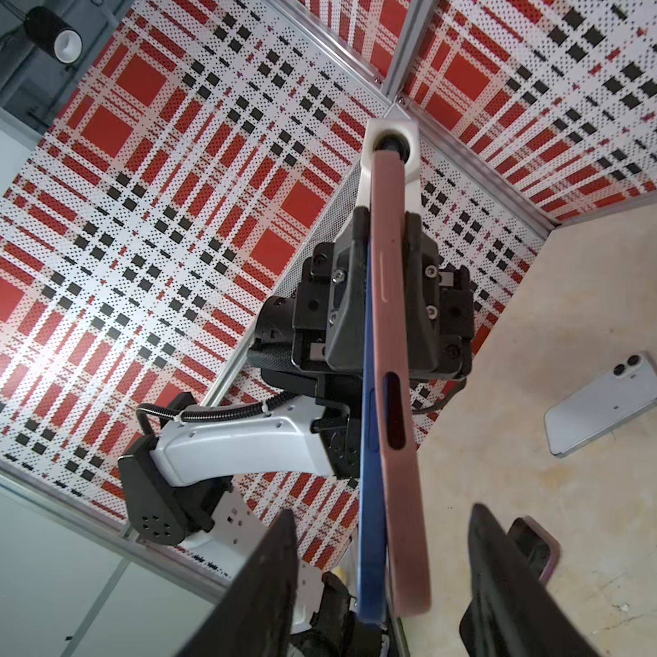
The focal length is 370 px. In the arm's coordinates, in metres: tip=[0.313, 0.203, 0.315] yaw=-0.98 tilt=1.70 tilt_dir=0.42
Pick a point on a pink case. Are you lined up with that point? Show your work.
Pink case: at (399, 398)
Where the gripper would land if lowered vertically: right of the picture
Offset right in the picture: about 0.027 m, after correcting for the viewing angle (in raw pixels, the point is left of the landing spot)
Offset up in the picture: about 0.012 m
Picture right, in the arm's axes = (cos(yaw), sin(yaw)) = (cos(-0.98), sin(-0.98)) = (0.557, -0.830)
Picture up, in the arm's axes = (-sin(yaw), cos(yaw)) = (0.830, 0.557)
Move = offset right * picture right + offset up * picture up = 0.027 * (0.557, -0.830) + 0.012 * (0.830, 0.557) = (0.025, -0.016) m
Goal = tip + move = (0.313, 0.203) + (0.025, -0.016) = (0.338, 0.187) m
Length of the move = sqrt(0.025^2 + (-0.016)^2) = 0.030 m
Lined up (within 0.02 m)? 0.030 >= 0.02, so no
